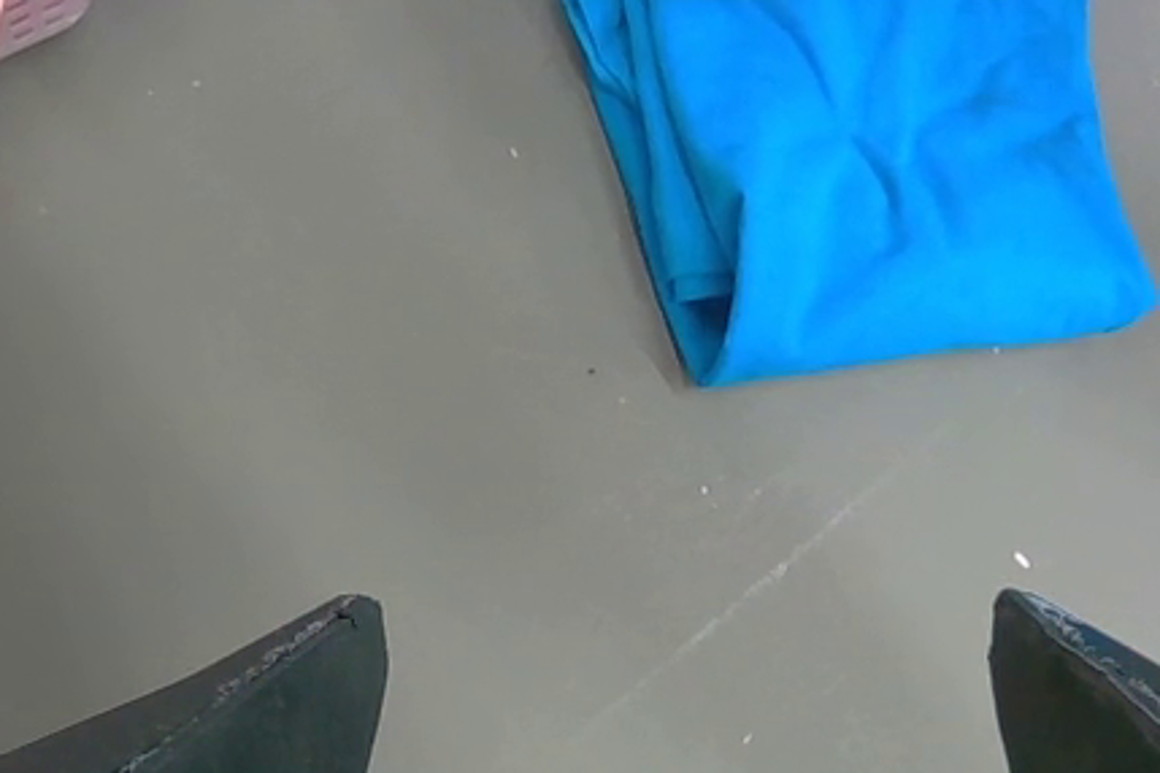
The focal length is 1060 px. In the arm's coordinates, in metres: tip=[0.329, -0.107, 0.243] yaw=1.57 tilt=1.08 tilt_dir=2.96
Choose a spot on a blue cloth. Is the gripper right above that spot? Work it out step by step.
Blue cloth: pixel (853, 131)
Going straight down, the gripper lands at: (482, 655)
Offset right in the image ≈ 0.132 m
Offset up in the image ≈ 0.198 m
Image right, in the arm's axes = (cos(yaw), sin(yaw)) = (cos(1.57), sin(1.57)) = (0.001, 1.000)
Image up, in the arm's axes = (-sin(yaw), cos(yaw)) = (-1.000, 0.001)
Move = offset right × image right + offset up × image up = 0.132 × (0.001, 1.000) + 0.198 × (-1.000, 0.001) = (-0.198, 0.132) m
Target = tip + move = (0.329, -0.107) + (-0.198, 0.132) = (0.131, 0.025) m
Length of the move = √((-0.198)² + 0.132²) = 0.238 m
Lined up (within 0.02 m)? 0.238 ≥ 0.02, so no
